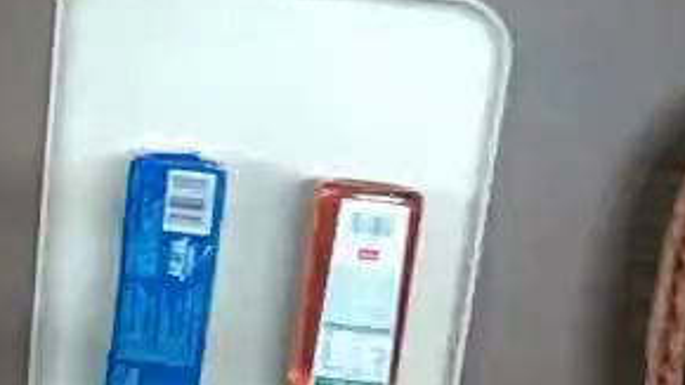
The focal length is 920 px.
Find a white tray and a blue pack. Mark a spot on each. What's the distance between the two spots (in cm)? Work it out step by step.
White tray: pixel (298, 83), depth ≈ 54.3 cm
Blue pack: pixel (178, 190), depth ≈ 49.8 cm
Difference in the image plane ≈ 9.6 cm
Depth difference = 54.3 − 49.8 = 4.5 cm
Distance = √(difference in the image plane² + depth difference²) = √(9.6² + 4.5²) = 10.6 cm
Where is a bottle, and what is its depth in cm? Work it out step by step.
Position in the image: (362, 239)
Edge pixels: (295, 342), (400, 356)
Apparent span = √((400 − 295)² + (356 − 342)²) = 106 px
Real span ≈ 5.9 cm
Depth = focal length × real span ÷ apparent span = 920 × 5.9 ÷ 106 = 51.2 cm
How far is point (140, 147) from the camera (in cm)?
54.9
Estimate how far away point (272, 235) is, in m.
0.559
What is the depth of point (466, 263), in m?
0.563
